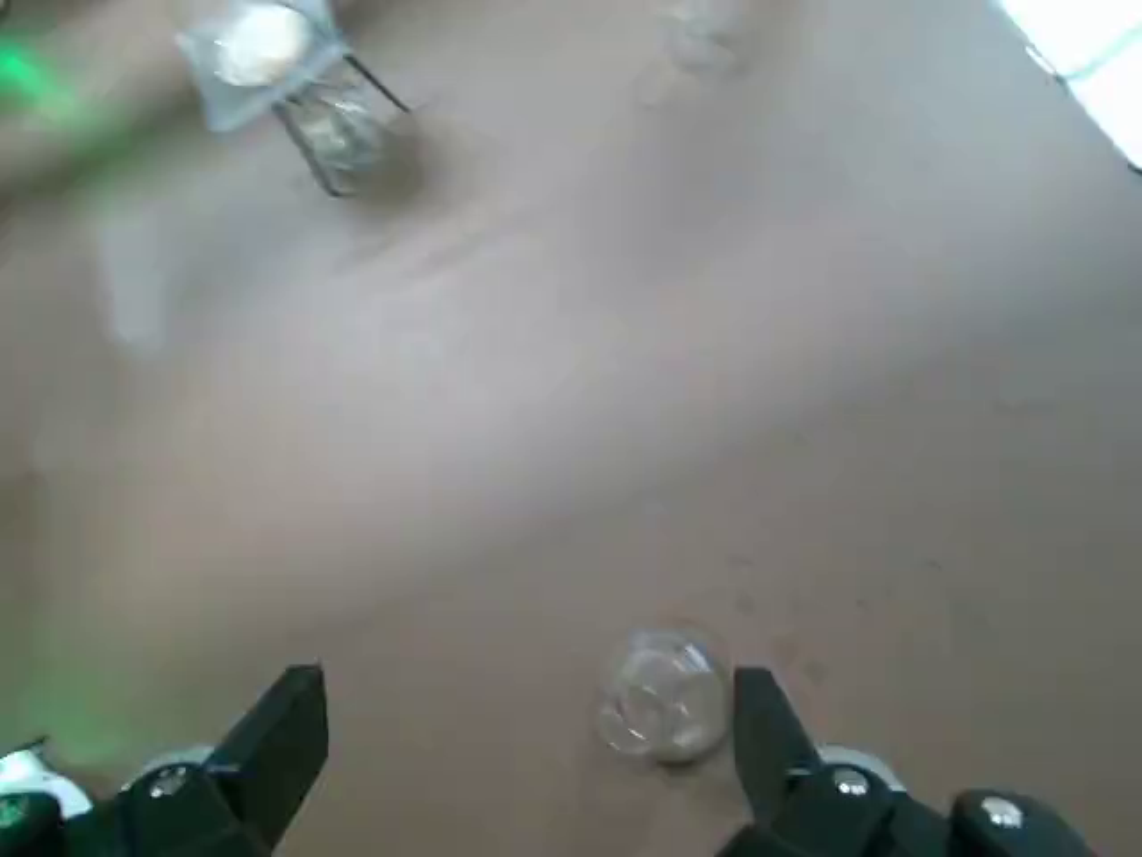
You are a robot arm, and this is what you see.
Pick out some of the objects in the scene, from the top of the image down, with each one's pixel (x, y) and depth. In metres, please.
- white round object: [264, 41], 0.566 m
- small metal stool: [316, 104], 0.620 m
- clear glass cup: [334, 116], 0.636 m
- clear glass cup: [664, 698], 0.486 m

